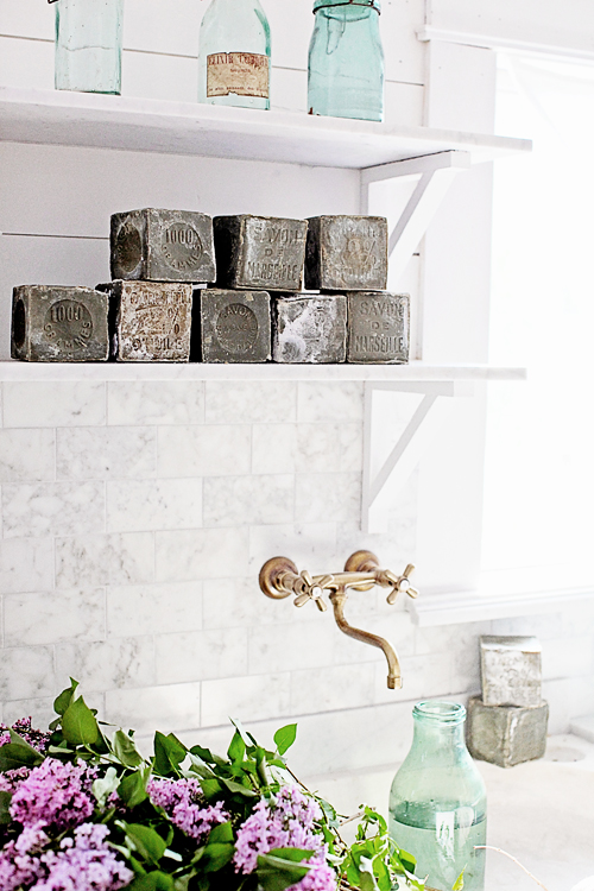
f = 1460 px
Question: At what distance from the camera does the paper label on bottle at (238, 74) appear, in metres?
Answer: 1.91 metres

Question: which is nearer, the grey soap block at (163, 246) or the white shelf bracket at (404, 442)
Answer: the grey soap block

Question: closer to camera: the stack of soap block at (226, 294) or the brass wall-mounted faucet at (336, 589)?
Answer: the stack of soap block

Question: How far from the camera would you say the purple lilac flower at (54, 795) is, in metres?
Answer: 1.59 metres

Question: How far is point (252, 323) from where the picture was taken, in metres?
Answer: 1.95 metres

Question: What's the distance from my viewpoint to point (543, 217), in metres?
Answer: 2.67 metres

